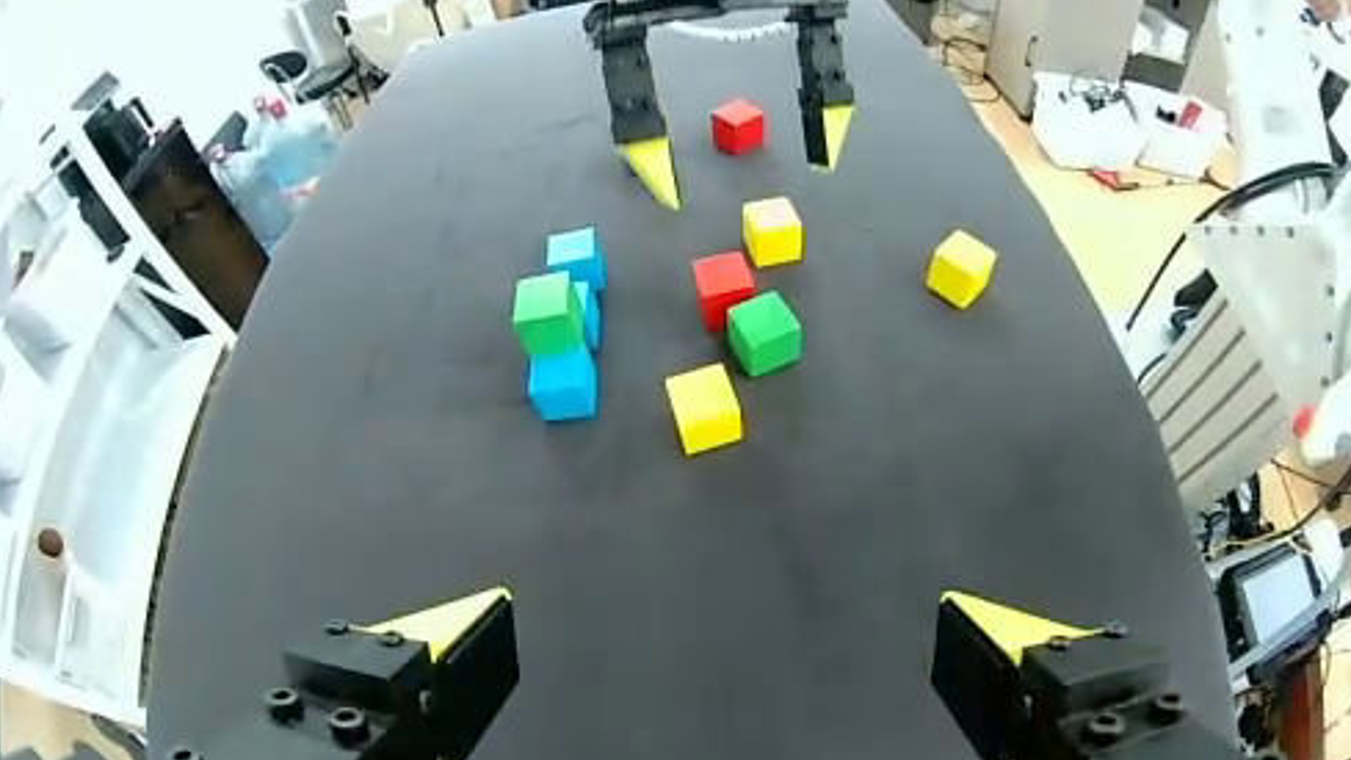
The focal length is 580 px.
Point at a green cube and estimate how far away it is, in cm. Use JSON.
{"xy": [761, 327], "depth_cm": 30.8}
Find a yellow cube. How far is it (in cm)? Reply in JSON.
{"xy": [705, 404], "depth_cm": 28.5}
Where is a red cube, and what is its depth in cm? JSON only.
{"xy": [725, 277], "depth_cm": 32.8}
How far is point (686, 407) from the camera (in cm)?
28.5
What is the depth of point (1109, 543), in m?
0.25
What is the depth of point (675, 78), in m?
0.52
